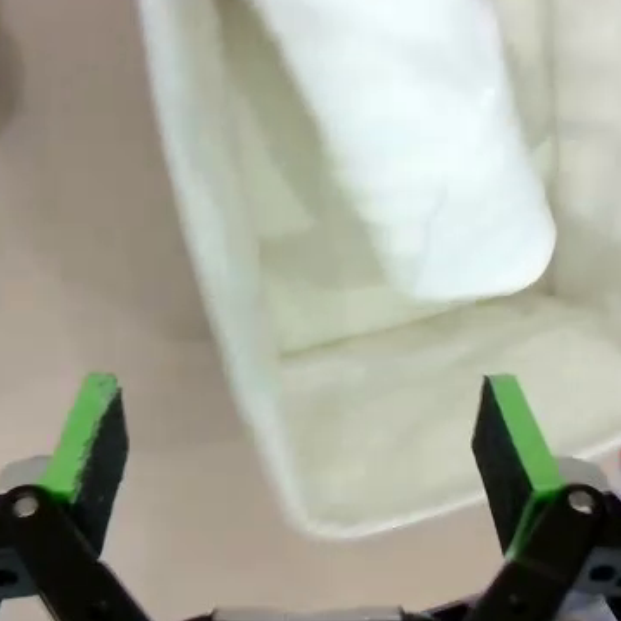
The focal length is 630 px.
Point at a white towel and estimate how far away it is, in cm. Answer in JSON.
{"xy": [390, 71], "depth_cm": 22.2}
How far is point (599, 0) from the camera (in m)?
0.277
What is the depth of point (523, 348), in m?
0.321
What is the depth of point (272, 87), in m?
0.294
